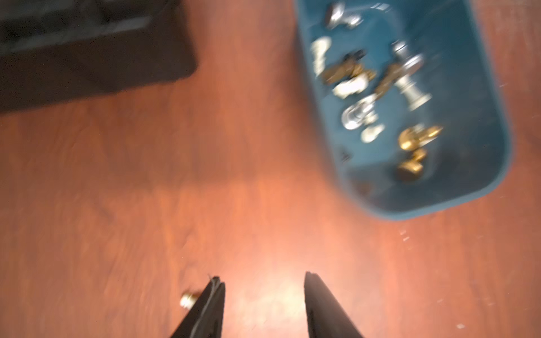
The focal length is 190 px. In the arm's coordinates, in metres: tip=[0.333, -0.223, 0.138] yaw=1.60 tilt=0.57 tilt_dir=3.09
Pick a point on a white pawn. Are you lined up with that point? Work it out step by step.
White pawn: pixel (320, 47)
Spot straight below the gripper: (262, 226)
Offset right in the picture ≈ 0.071 m
Offset up in the picture ≈ 0.203 m
Picture right, in the arm's axes = (cos(yaw), sin(yaw)) = (cos(1.60), sin(1.60)) = (-0.029, 1.000)
Picture up, in the arm's axes = (-sin(yaw), cos(yaw)) = (-1.000, -0.029)
Move = offset right · picture right + offset up · picture up = 0.071 · (-0.029, 1.000) + 0.203 · (-1.000, -0.029) = (-0.205, 0.065) m
Target = tip + move = (0.333, -0.223) + (-0.205, 0.065) = (0.128, -0.158) m
Distance to move = √((-0.205)² + 0.065²) = 0.215 m
Lined up (within 0.02 m)? 0.215 ≥ 0.02, so no
